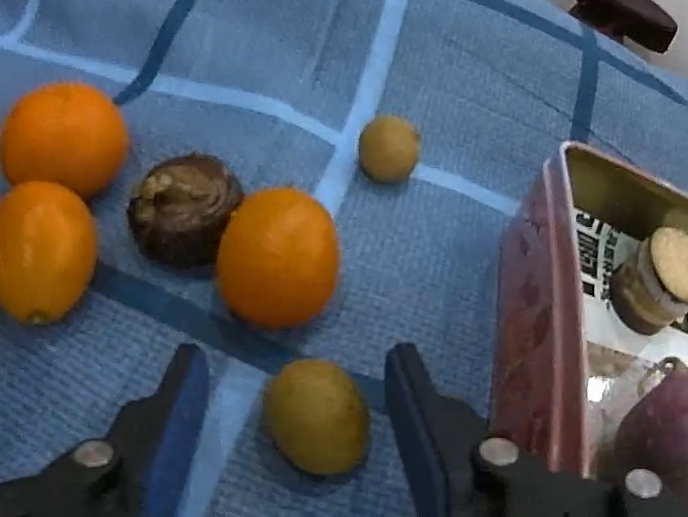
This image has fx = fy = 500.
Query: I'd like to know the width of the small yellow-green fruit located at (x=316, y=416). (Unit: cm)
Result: roughly 2.7 cm
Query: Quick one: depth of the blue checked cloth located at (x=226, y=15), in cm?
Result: roughly 23.4 cm
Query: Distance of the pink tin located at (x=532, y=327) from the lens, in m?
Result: roughly 0.129 m
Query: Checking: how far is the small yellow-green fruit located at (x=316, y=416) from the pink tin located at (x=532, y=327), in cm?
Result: roughly 6.7 cm
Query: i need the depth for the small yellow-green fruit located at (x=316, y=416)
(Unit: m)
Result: roughly 0.109 m
